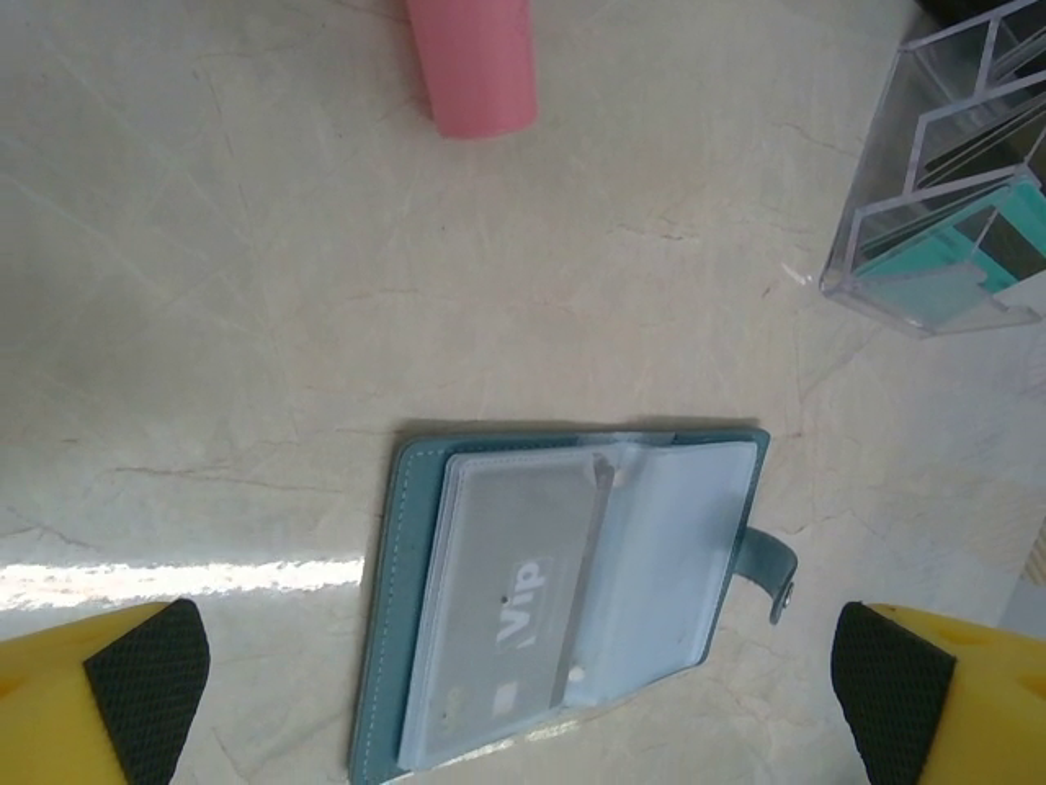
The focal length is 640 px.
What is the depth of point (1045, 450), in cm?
51.0
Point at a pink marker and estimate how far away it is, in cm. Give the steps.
Pixel: (474, 41)
Opposite edges: (424, 71), (533, 61)
Size in pixels = sqrt((533 - 424)^2 + (71 - 61)^2) = 109 px
Actual size ≈ 2.2 cm
Distance from the camera = focal length * actual size / size in pixels = 640 * 2.2 / 109 = 12.9 cm
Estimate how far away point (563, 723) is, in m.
0.233
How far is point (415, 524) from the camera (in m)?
0.163
